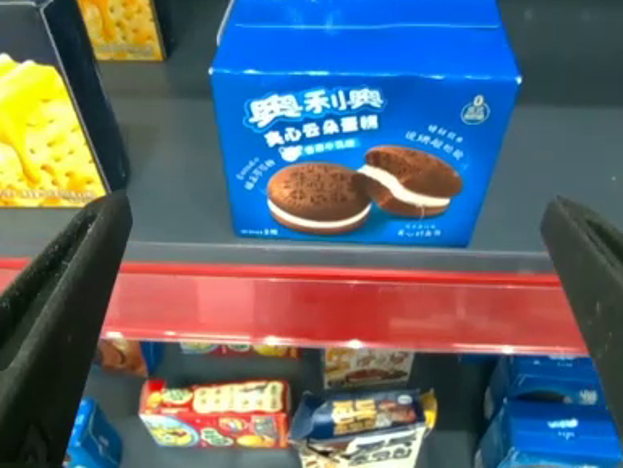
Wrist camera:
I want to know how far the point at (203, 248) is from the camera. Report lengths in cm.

Around 25.1 centimeters.

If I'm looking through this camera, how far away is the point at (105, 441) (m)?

That's 0.551 meters.

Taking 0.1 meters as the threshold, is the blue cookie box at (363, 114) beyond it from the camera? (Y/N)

Y.

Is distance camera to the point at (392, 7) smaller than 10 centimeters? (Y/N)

N.

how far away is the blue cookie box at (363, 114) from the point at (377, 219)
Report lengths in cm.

About 5.5 centimeters apart.

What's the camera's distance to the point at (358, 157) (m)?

Around 0.215 meters.

